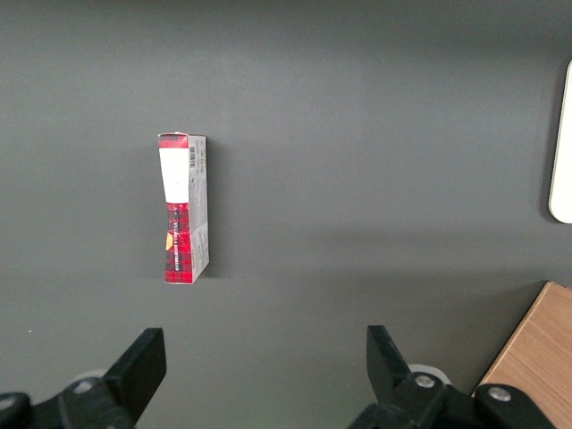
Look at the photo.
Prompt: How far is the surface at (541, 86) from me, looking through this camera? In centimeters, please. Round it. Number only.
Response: 51

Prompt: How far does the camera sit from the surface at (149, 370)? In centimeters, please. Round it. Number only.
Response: 12

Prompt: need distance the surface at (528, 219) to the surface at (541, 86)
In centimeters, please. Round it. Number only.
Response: 20

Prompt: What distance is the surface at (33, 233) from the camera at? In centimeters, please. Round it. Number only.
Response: 56

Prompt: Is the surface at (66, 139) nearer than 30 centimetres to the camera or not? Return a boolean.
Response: False

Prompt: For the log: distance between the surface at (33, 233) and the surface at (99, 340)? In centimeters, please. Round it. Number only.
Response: 21

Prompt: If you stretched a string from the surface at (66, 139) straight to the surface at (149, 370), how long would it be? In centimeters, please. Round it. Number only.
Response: 52

